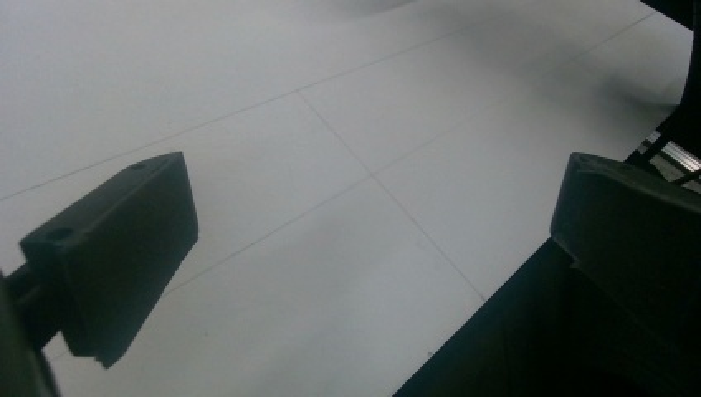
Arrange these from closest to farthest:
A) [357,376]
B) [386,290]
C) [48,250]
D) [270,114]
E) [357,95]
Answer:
[48,250], [357,376], [386,290], [270,114], [357,95]

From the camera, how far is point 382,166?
0.26 m

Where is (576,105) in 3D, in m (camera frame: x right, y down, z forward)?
(0.220, -0.091, 0.347)

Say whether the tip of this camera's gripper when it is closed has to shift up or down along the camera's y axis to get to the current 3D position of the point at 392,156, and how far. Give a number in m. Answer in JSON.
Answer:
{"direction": "up", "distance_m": 0.026}

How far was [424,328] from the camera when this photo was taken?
0.20 m

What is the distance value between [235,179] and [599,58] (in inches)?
16.71

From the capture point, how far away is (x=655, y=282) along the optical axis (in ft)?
0.20

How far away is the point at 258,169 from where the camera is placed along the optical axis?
0.23m

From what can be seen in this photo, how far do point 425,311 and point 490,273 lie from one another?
0.176ft

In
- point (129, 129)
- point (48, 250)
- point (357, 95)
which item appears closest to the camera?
point (48, 250)

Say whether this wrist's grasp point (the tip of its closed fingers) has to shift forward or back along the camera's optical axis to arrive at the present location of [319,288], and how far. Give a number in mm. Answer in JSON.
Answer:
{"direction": "forward", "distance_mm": 91}

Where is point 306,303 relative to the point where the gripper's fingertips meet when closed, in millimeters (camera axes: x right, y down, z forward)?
(-28, 61, 86)

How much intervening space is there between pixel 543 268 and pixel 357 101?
18.1cm

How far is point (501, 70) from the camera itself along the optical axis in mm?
351

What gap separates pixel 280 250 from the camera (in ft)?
0.68

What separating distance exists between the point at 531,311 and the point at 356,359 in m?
0.12

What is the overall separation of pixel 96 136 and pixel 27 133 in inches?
1.43

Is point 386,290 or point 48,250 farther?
point 386,290

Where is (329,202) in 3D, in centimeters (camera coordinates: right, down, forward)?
(-1.3, 0.2, 23.0)

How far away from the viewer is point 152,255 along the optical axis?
0.07 metres

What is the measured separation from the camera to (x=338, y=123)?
0.27 meters

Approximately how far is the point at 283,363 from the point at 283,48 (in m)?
0.24

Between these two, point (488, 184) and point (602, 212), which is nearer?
point (602, 212)

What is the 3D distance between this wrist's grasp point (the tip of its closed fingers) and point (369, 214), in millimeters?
125

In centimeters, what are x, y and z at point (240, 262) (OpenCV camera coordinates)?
(-6.1, 3.5, 19.8)

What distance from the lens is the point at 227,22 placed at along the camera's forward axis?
0.30 metres
